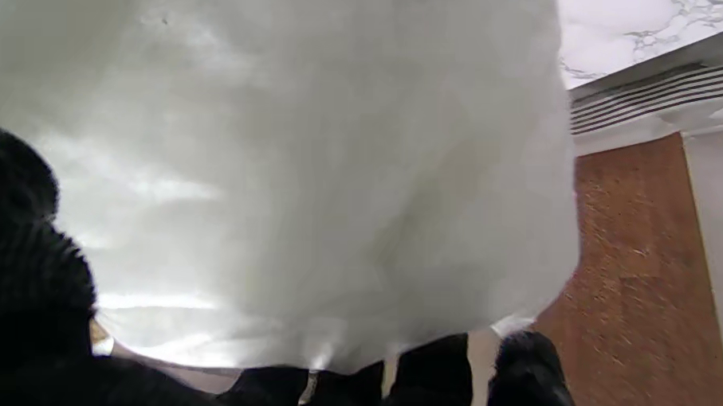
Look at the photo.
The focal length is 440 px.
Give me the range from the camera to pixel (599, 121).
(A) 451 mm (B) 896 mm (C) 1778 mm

A

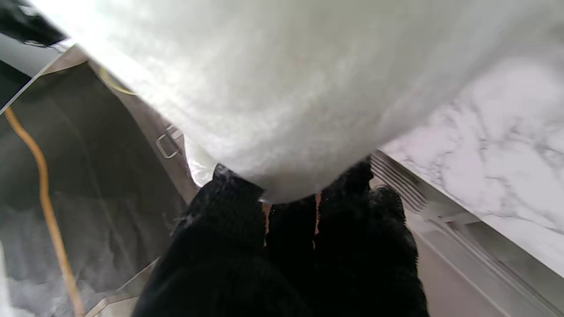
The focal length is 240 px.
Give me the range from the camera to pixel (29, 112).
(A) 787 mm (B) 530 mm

A

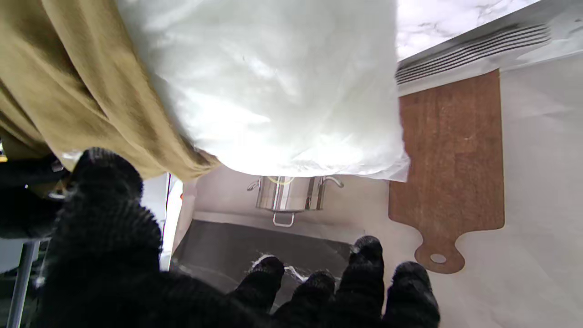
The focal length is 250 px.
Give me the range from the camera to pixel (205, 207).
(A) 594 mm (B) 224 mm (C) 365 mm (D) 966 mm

D

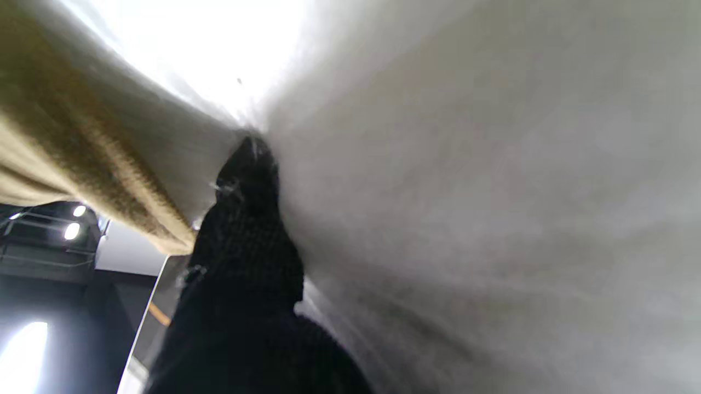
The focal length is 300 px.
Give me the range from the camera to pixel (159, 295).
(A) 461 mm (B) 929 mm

B

